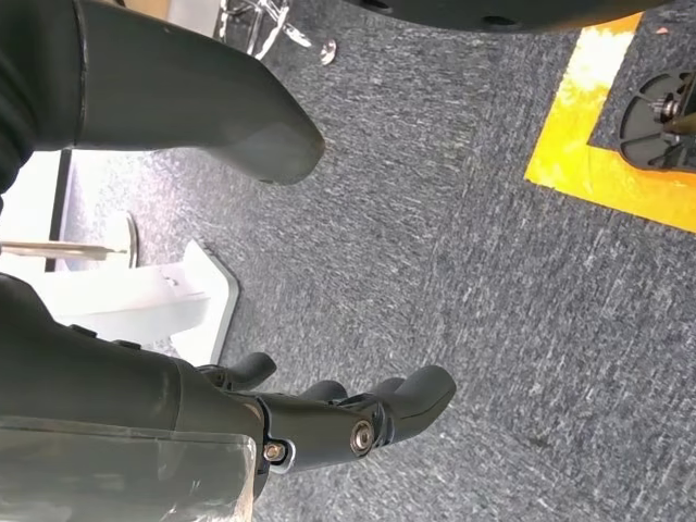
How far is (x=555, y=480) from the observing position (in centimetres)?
53.9

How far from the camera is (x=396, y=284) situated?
72.9cm

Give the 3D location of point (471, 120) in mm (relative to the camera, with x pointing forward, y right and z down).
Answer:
(645, 166, -191)

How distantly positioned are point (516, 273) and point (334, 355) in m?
0.361

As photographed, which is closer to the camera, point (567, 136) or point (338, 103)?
point (567, 136)

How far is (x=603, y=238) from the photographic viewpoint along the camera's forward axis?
1.705 feet

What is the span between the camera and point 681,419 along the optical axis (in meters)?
0.460

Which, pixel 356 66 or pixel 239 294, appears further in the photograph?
pixel 239 294

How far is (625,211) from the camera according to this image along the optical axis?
0.505m

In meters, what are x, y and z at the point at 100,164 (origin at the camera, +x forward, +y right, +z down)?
(1.958, -1.067, -0.415)

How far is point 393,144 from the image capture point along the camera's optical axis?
0.748 meters

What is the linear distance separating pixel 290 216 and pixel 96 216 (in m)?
1.433

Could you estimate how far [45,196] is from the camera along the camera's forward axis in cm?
220.0

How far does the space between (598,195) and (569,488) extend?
327 mm

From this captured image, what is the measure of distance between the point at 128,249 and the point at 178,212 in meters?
0.385

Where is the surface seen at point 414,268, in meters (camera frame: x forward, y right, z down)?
(0.705, 0.099, 0.011)

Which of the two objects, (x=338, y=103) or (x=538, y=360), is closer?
(x=538, y=360)

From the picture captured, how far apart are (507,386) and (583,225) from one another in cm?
21.3

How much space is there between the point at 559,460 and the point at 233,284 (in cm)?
74.6

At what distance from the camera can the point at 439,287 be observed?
0.671 meters

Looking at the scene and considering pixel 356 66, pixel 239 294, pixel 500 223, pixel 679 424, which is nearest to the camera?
pixel 679 424

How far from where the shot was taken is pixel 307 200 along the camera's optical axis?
898mm

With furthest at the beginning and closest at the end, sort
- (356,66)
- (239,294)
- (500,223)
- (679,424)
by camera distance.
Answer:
(239,294) > (356,66) > (500,223) > (679,424)
